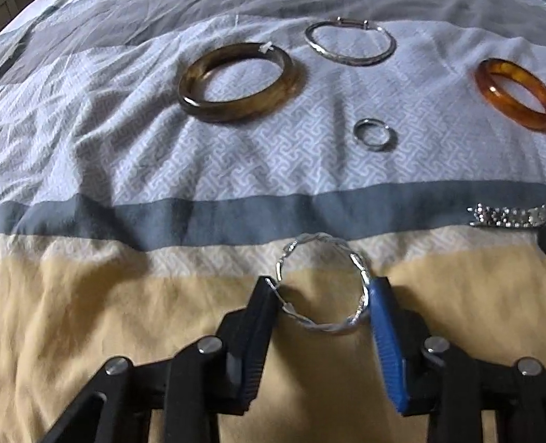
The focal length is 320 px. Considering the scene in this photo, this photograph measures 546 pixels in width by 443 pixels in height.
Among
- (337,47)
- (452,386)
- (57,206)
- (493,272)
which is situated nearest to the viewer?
(452,386)

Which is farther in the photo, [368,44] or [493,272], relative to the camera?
[368,44]

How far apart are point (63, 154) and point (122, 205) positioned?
6.8 centimetres

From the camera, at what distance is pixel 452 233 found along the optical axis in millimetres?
122

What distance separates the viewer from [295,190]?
0.143 metres

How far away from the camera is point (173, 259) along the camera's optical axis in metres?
0.131

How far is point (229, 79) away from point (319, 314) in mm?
151

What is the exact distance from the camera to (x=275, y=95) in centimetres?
17.2

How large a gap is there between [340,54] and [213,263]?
0.533ft

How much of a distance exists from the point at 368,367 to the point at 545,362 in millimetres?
78

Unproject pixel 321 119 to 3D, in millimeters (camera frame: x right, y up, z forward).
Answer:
(25, 54, 162)

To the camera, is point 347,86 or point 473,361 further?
point 347,86

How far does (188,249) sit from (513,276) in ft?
0.463

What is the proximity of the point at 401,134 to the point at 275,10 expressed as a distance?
0.590 ft

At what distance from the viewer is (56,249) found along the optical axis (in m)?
0.128

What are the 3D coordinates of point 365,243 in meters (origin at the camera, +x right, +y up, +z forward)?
(0.038, -0.009, 0.127)

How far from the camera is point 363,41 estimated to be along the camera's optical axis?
0.669 ft

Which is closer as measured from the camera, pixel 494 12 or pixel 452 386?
pixel 452 386

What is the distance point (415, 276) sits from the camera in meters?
0.116

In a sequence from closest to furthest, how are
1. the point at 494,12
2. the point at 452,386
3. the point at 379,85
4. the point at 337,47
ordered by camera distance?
the point at 452,386 → the point at 379,85 → the point at 337,47 → the point at 494,12

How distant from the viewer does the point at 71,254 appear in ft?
0.415

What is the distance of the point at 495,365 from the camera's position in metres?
0.064

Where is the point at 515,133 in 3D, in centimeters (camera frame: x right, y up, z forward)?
(14.7, 5.4, 14.9)
